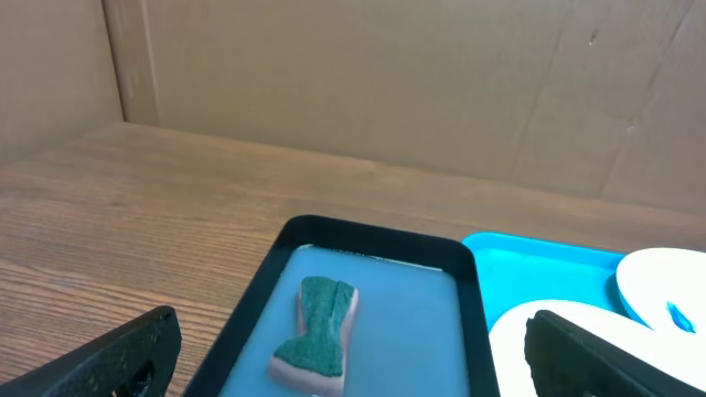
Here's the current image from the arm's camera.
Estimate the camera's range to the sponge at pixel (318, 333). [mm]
262 mm
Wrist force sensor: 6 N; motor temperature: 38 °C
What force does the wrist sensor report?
The wrist sensor reports a force of 6 N.
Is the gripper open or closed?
It is open.
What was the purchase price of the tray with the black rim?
The photo cannot show that.
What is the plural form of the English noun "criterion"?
Criteria.
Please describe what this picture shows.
A green and white sponge-like object lies in a blue tray with a black rim on a wooden surface, with a bright blue tray and white dishes to the right, brownish panels behind, and two dark gripper fingers at the lower edges.
